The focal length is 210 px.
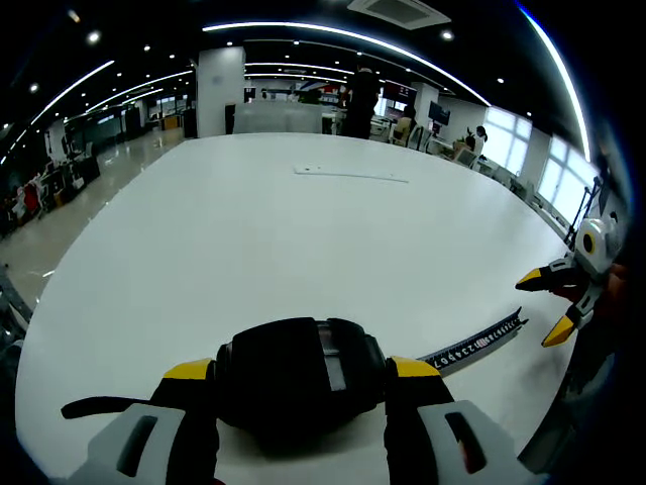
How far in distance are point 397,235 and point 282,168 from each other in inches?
12.13

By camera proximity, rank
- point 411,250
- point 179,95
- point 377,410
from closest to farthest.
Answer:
point 377,410 < point 411,250 < point 179,95

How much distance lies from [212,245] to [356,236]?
0.602ft

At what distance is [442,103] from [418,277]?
746.8cm

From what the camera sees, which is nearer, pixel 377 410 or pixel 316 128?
pixel 377 410

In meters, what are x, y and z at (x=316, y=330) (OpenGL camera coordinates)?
(0.002, -0.030, -0.084)

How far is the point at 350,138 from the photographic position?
2.984 ft

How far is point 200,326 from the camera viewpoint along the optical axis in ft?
0.520

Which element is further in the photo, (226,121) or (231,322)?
(226,121)

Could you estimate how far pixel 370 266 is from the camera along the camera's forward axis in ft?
0.784

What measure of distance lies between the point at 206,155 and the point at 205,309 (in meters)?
0.558

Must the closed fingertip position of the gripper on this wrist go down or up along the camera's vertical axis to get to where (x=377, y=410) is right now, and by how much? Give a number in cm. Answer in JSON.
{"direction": "down", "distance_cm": 5.3}

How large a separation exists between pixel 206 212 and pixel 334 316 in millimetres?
241

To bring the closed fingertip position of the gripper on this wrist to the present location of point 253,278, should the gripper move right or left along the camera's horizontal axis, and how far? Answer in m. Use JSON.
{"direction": "left", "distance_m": 0.061}

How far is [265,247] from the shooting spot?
245 millimetres

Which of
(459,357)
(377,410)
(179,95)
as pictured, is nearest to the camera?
(377,410)

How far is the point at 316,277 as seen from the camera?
21.8 cm

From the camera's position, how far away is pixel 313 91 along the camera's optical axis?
473.5 cm

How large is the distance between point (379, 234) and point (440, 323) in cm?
15.0

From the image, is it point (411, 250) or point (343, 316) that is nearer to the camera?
point (343, 316)

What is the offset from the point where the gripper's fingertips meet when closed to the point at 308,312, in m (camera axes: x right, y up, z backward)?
(-0.007, 0.009, -0.069)

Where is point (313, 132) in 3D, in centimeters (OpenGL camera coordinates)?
(0.8, 63.8, -97.8)

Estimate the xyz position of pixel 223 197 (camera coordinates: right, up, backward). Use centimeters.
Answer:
(-14.9, 9.9, -33.1)

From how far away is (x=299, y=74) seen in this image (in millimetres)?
4478

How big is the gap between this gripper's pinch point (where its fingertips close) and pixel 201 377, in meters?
0.066

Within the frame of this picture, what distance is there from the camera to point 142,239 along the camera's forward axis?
231 millimetres

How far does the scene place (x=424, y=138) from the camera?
2726 millimetres
